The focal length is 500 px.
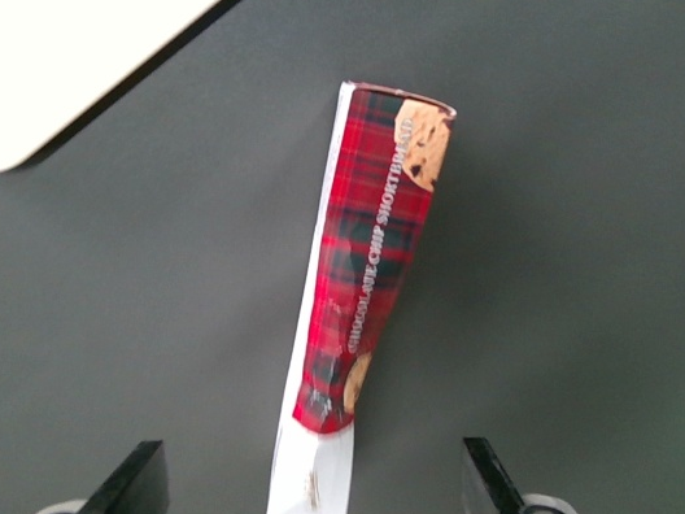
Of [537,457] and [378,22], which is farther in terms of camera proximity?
[537,457]

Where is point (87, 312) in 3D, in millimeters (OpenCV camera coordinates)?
(-150, 33, 295)

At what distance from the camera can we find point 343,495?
0.859ft

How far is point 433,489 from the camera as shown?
0.356 meters

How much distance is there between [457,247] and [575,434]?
0.566ft

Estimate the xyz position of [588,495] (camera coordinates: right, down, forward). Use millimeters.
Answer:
(187, 182, 372)

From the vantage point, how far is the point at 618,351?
0.335 meters

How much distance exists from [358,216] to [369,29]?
0.114 m

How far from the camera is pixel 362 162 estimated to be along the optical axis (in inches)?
7.79

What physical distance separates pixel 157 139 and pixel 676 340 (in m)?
0.353

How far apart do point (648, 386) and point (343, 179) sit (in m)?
0.285

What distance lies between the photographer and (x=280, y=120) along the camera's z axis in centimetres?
26.9

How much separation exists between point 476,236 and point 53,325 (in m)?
0.256

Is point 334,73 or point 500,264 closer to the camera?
point 334,73

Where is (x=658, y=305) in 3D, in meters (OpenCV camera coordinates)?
(0.208, 0.032, 0.326)

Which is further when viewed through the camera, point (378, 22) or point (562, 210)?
point (562, 210)

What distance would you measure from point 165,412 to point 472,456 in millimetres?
244

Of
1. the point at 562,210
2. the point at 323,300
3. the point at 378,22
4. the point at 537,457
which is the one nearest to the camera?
the point at 323,300

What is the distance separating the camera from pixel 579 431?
35.2 cm

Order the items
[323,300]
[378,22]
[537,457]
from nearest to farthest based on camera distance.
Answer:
[323,300]
[378,22]
[537,457]

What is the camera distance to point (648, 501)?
1.239 feet

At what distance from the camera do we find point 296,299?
11.92 inches

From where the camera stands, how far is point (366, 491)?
0.352m
